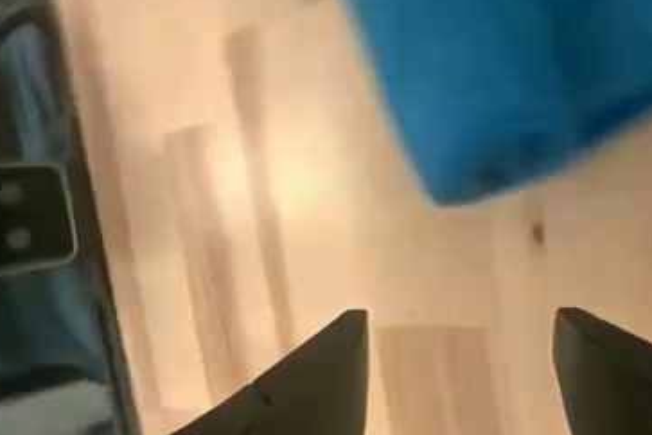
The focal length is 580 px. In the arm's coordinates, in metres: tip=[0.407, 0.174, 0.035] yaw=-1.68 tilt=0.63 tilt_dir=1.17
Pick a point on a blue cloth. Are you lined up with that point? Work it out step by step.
Blue cloth: pixel (550, 11)
Going straight down, the gripper lands at: (548, 278)
Gap right in the image ≈ -0.001 m
Gap up in the image ≈ 0.062 m
Image right, in the arm's axes = (cos(yaw), sin(yaw)) = (cos(-1.68), sin(-1.68)) = (-0.109, -0.994)
Image up, in the arm's axes = (-sin(yaw), cos(yaw)) = (0.994, -0.109)
Move = gap right × image right + gap up × image up = -0.001 × (-0.109, -0.994) + 0.062 × (0.994, -0.109) = (0.062, -0.006) m
New position = tip + move = (0.407, 0.174) + (0.062, -0.006) = (0.469, 0.168) m
Length of the move = √(0.062² + (-0.006)²) = 0.062 m
Lined up (within 0.02 m)? 0.062 ≥ 0.02, so no
